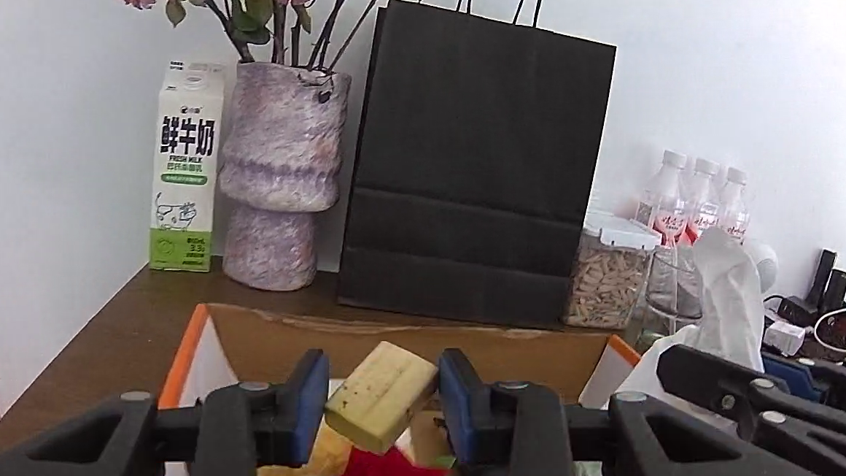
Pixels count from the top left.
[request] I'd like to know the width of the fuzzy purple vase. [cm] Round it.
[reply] Something like 13cm.
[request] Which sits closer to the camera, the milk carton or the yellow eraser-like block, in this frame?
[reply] Should be the yellow eraser-like block.
